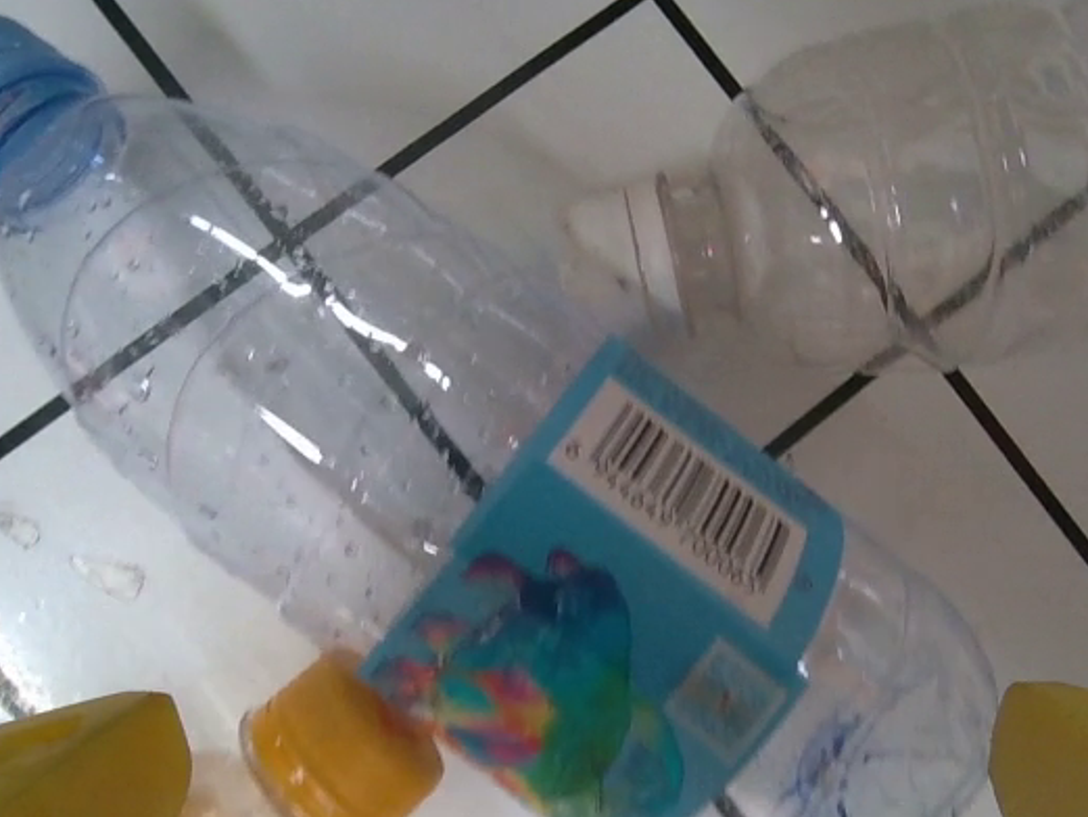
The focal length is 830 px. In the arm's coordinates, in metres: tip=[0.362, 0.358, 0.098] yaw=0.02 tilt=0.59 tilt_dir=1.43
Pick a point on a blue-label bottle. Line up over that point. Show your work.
Blue-label bottle: pixel (498, 546)
Going straight down, the gripper lands at: (574, 705)
Offset right in the picture ≈ -0.010 m
Offset up in the picture ≈ 0.021 m
Picture right, in the arm's axes = (cos(yaw), sin(yaw)) = (cos(0.02), sin(0.02)) = (1.000, 0.020)
Picture up, in the arm's axes = (-sin(yaw), cos(yaw)) = (-0.020, 1.000)
Move = offset right × picture right + offset up × picture up = -0.010 × (1.000, 0.020) + 0.021 × (-0.020, 1.000) = (-0.010, 0.021) m
Goal = tip + move = (0.362, 0.358) + (-0.010, 0.021) = (0.352, 0.379) m
Length of the move = √((-0.010)² + 0.021²) = 0.023 m
Already lined up (within 0.02 m)? 0.023 ≥ 0.02, so no
